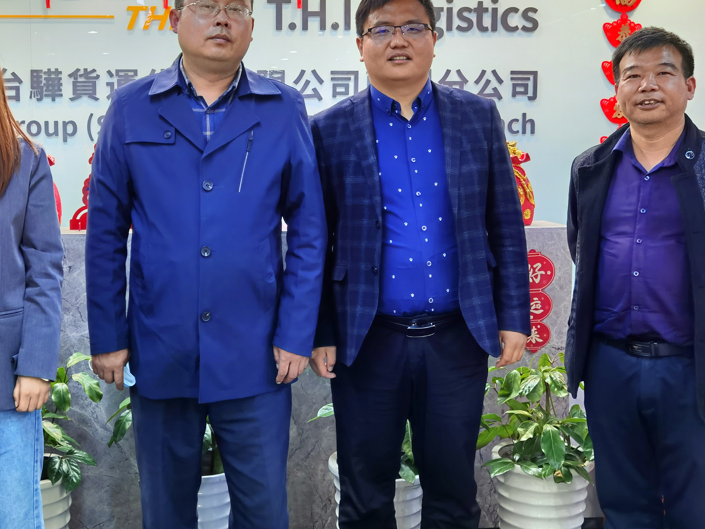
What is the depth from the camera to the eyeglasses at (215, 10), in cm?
234.0
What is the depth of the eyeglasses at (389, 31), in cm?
231.0
